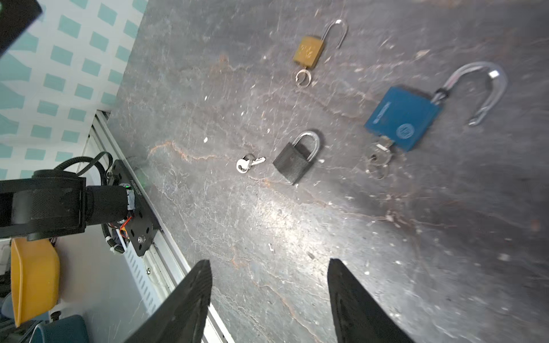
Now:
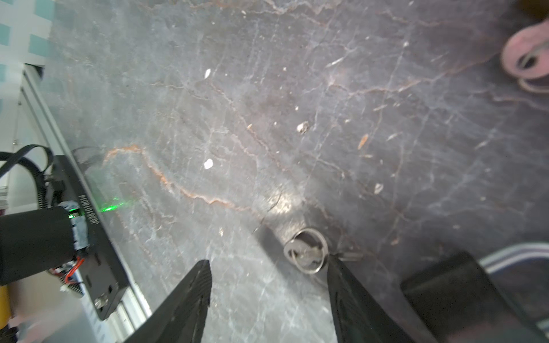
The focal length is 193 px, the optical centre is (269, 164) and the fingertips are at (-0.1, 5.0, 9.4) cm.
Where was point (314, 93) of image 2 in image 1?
[246, 99]
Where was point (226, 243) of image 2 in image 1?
[213, 176]
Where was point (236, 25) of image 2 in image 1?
[217, 76]
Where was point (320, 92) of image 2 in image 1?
[248, 98]
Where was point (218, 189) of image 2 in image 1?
[209, 151]
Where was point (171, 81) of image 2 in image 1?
[189, 104]
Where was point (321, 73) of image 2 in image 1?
[248, 91]
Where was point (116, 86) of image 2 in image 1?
[158, 112]
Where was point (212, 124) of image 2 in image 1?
[207, 120]
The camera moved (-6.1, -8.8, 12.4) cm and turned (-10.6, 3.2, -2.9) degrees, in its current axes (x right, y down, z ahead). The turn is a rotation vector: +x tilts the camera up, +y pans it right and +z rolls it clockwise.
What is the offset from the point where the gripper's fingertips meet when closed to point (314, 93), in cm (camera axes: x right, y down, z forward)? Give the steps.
Match in image 1: (246, 99)
Lens distortion: small
With the camera's turn undone = (246, 99) rotated by (10.6, -3.2, 2.9) degrees = (237, 54)
Parallax in x = 237 - 314 = -77 px
Pixels from centre = 237 - 269 = -32 px
Depth = (focal length * move right - pixels from centre * move ahead) / parallax = (193 * (-6.1) - (-32) * 12.4) / (-77) = (-1177.3 - (-396.8)) / (-77) = -780.5 / (-77) = 10.1 cm
Right of the camera: about 2.4 cm
Down from the camera: about -3.5 cm
Offset = (right, down, depth) - fingertips = (2.4, -3.5, 10.1) - (-0.1, 5.0, 9.4) = (2.5, -8.5, 0.7) cm
Would closing now pinch that exact spot? no
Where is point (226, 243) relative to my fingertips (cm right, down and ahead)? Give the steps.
Match in image 1: (213, 176)
Lens distortion: small
With the camera's turn undone = (213, 176) rotated by (10.6, -3.2, 2.9) degrees = (201, 137)
Parallax in y = 137 - 243 = -106 px
Pixels from centre = 137 - 164 = -27 px
Depth = (focal length * move down - pixels from centre * move ahead) / parallax = (193 * (-8.8) - (-27) * 12.4) / (-106) = (-1698.4 - (-334.8)) / (-106) = -1363.6 / (-106) = 12.9 cm
Right of the camera: about -2.9 cm
Down from the camera: about 4.9 cm
Offset = (right, down, depth) - fingertips = (-2.9, 4.9, 12.9) - (-0.1, 5.0, 9.4) = (-2.8, -0.1, 3.5) cm
Would closing now pinch that exact spot? no
